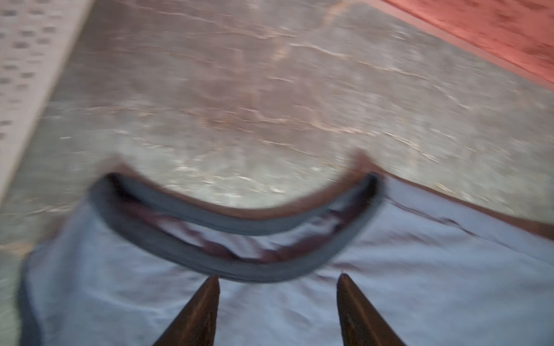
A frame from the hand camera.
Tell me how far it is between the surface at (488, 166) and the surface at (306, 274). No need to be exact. 9 inches.
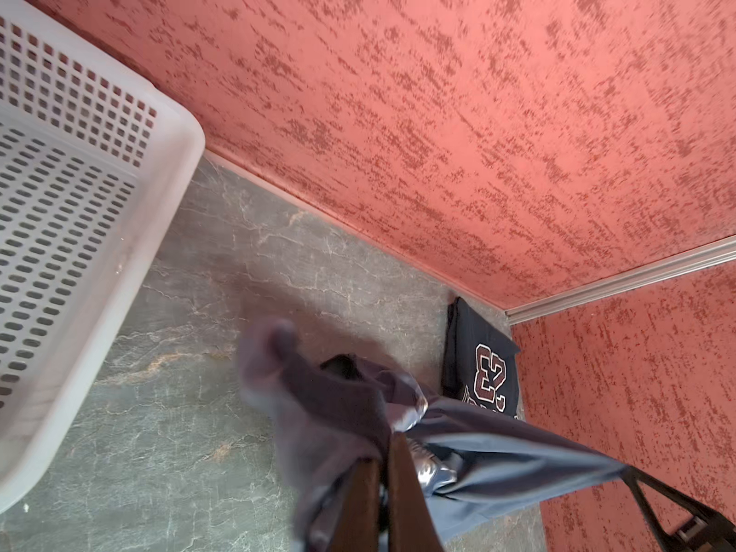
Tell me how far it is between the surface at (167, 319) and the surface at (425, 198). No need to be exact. 16 inches.
